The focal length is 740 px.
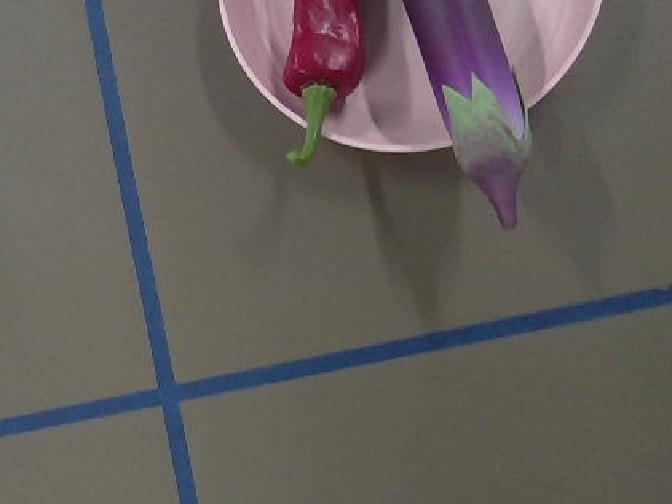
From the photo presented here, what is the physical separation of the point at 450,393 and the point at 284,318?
0.098m

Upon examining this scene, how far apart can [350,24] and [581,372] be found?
0.217 m

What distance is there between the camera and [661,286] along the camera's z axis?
0.402 m

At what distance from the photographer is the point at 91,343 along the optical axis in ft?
1.357

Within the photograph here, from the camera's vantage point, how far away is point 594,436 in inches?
15.56

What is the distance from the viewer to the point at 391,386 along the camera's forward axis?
403mm

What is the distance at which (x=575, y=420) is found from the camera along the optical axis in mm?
397

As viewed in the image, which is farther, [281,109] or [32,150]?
[32,150]

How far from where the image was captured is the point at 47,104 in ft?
1.417

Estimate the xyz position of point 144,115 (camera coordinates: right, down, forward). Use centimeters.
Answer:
(-11.2, -8.0, 42.8)

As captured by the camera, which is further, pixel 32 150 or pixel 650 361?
pixel 32 150

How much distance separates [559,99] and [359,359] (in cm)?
17.7

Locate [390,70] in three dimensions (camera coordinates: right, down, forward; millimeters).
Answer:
(29, -100, 419)

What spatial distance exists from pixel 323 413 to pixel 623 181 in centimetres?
20.2

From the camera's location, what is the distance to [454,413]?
0.400 meters

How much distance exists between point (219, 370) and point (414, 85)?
0.191 m

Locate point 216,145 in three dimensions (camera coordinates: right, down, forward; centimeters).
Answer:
(-6.9, -6.1, 42.3)

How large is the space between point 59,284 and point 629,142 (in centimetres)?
32.4

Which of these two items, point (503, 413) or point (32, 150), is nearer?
point (503, 413)

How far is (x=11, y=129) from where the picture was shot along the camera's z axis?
0.431 m

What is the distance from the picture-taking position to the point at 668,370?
39.7 cm
